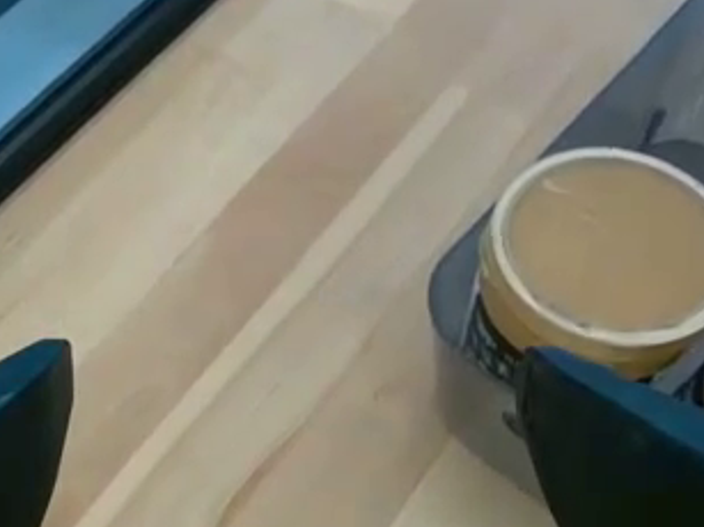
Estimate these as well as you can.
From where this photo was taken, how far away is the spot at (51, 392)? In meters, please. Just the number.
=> 0.093
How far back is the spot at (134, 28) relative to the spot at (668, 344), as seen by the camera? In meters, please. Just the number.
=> 0.202
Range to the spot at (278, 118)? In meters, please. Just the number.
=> 0.375
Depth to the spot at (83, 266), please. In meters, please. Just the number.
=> 0.329
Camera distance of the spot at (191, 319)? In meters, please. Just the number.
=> 0.316
